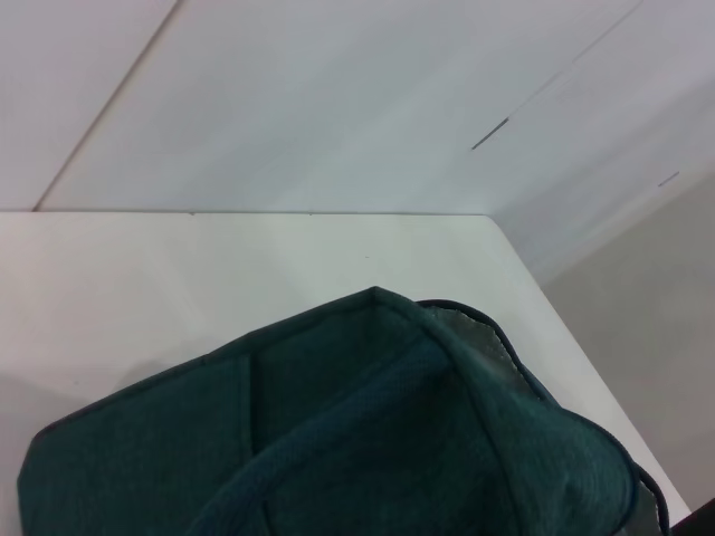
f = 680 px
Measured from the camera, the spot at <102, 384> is 36 cm away.
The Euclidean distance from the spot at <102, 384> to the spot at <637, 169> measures 95 cm.
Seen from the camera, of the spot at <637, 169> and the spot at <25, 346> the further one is the spot at <637, 169>.
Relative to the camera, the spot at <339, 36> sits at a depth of 38 cm.
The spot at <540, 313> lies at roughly 81 cm from the camera.
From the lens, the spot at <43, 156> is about 35 cm away.
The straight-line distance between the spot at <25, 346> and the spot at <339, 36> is 23 cm.
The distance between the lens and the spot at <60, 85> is 31 cm.
